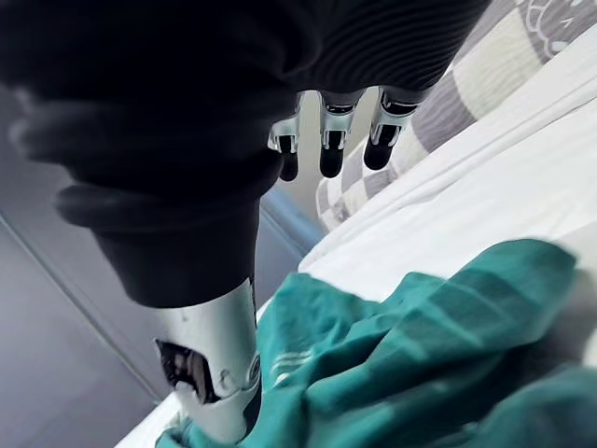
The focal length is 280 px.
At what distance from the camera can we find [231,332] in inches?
2.71

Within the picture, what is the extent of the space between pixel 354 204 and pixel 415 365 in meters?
0.92

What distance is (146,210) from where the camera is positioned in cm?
5.2

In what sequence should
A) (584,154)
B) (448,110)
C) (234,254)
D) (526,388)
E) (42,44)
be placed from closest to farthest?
(42,44) → (234,254) → (526,388) → (584,154) → (448,110)

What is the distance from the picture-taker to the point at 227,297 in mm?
65

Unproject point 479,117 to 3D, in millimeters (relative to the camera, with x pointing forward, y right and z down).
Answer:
(544, 365, -227)

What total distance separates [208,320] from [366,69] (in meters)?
0.07

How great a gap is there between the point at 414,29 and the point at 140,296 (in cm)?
8.8

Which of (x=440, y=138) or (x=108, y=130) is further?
(x=440, y=138)

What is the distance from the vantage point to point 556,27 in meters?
0.43

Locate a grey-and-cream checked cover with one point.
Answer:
(447,85)

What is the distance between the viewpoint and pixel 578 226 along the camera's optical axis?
0.16 metres

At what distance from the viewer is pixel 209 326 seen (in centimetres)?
6.6

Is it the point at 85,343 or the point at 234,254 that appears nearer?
the point at 234,254

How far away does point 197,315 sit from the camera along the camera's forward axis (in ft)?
0.21

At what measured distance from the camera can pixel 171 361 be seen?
68 mm

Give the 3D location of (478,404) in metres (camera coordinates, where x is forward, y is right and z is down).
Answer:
(0.117, 0.078, 0.071)

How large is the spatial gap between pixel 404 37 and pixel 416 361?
0.13m
